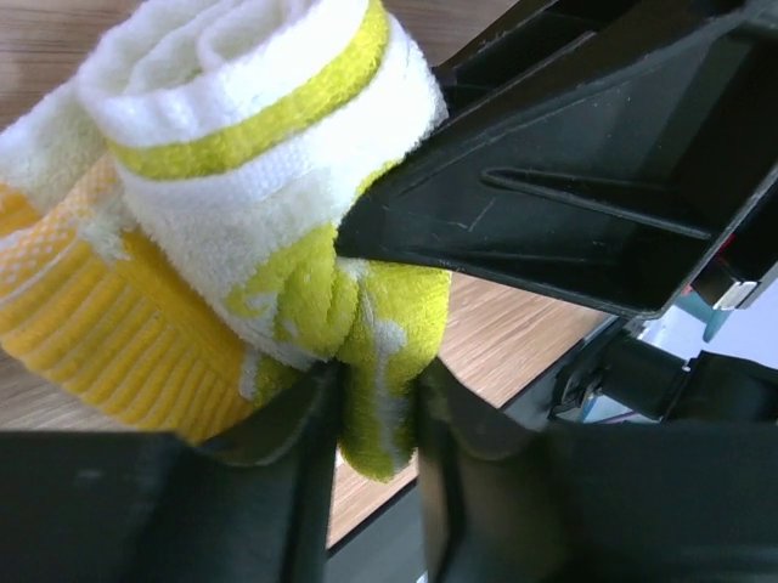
How far off is the yellow towel @ (243, 146) from the hand's fingertips? Give it in millimetres.
87 millimetres
